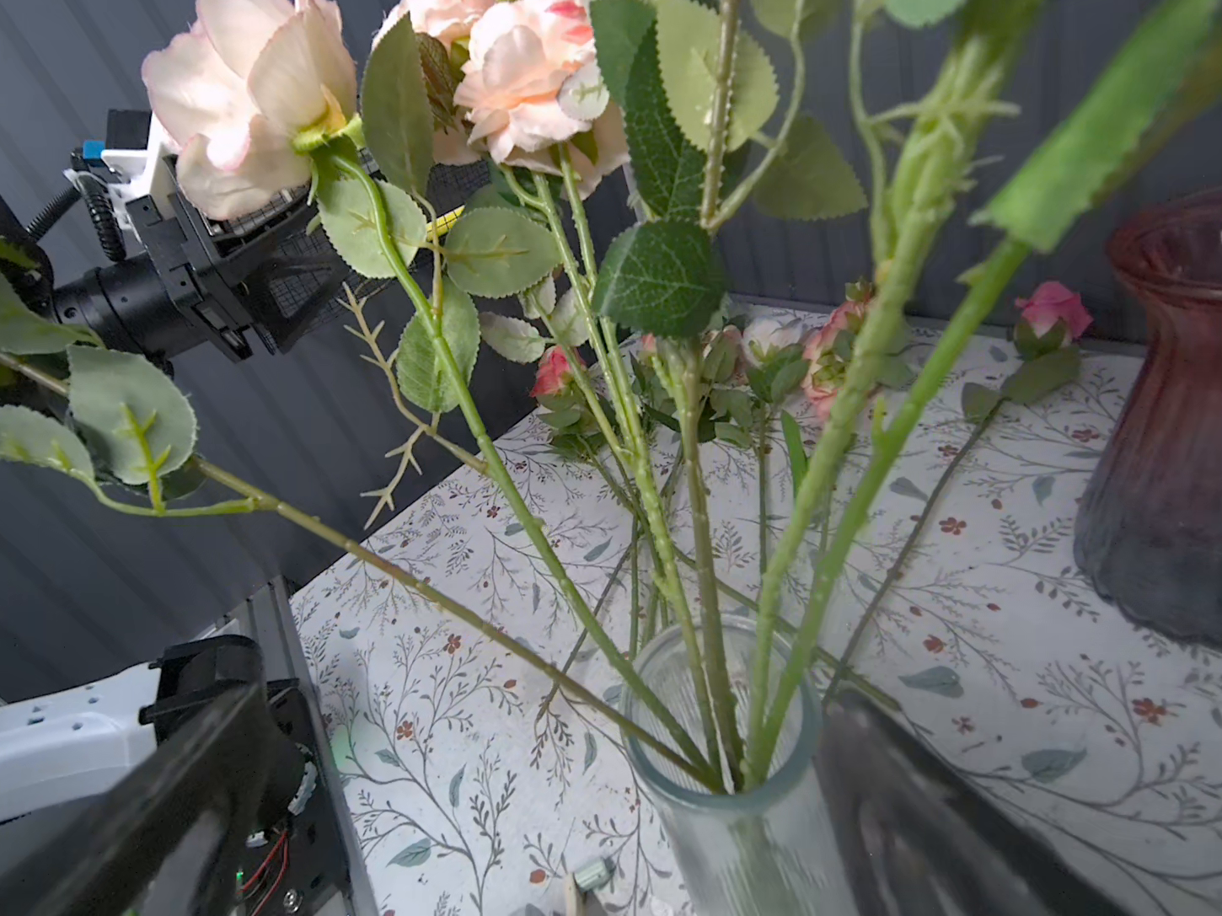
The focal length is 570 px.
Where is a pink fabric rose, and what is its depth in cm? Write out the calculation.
Pixel: (250, 78)
Edges: (159, 118), (347, 51)
Size in pixels = sqrt((347 - 159)^2 + (118 - 51)^2) = 200 px
Real size: about 7.1 cm
Depth = focal length * real size / size in pixels = 570 * 7.1 / 200 = 20.2 cm
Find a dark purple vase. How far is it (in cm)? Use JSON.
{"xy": [1211, 531], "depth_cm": 28.1}
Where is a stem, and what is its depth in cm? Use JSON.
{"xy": [711, 184], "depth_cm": 16.9}
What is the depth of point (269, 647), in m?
0.631
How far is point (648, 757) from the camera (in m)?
0.191
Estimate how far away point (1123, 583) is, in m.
0.326
